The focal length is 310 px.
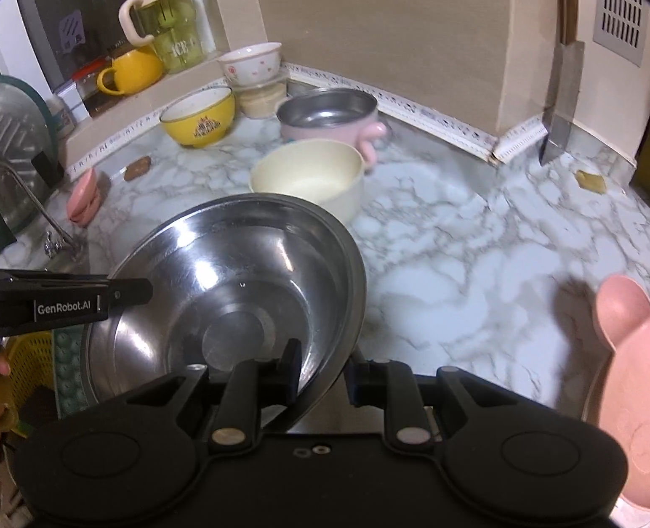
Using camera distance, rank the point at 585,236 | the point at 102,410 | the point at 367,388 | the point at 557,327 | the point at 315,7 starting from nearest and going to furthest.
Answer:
1. the point at 102,410
2. the point at 367,388
3. the point at 557,327
4. the point at 585,236
5. the point at 315,7

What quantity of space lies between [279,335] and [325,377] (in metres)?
0.071

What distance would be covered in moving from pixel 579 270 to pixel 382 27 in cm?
35.4

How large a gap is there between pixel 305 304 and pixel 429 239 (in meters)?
0.170

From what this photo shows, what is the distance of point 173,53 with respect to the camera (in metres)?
0.433

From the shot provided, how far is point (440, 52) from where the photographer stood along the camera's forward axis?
0.851 ft

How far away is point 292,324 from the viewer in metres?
0.179

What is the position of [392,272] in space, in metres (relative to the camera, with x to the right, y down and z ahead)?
(0.061, 0.008, 0.280)

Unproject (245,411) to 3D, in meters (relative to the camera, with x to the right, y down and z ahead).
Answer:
(-0.018, 0.034, 0.065)

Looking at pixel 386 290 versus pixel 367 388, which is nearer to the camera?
pixel 367 388

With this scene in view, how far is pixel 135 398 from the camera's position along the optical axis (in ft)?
0.217

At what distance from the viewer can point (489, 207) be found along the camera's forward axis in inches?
12.38

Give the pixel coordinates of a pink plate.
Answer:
(632, 357)

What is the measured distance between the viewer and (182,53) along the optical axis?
0.431 metres

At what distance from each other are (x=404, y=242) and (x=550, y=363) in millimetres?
180

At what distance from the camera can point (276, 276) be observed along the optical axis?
199 millimetres

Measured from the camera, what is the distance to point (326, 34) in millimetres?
378
